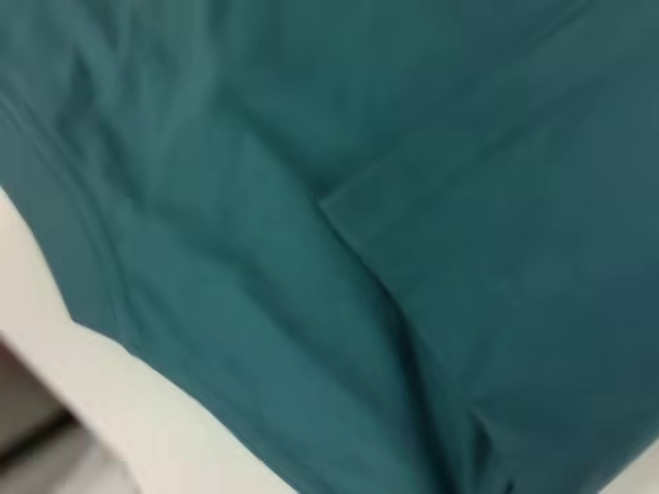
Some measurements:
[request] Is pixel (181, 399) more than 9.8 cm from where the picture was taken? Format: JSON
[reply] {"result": true}
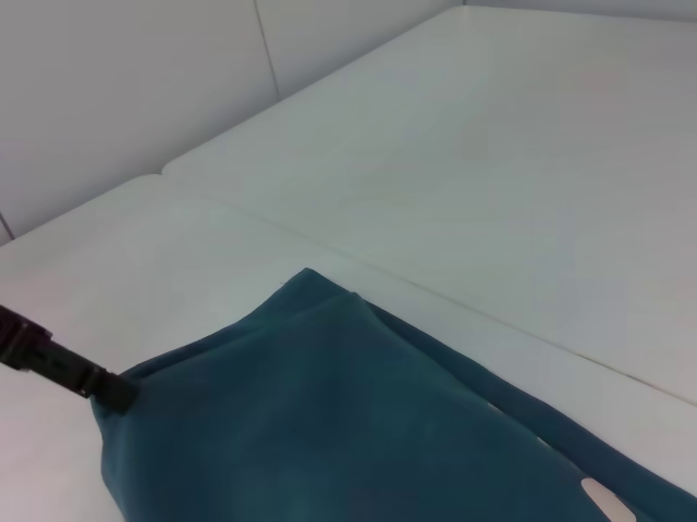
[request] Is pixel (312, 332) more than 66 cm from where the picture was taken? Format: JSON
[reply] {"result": false}
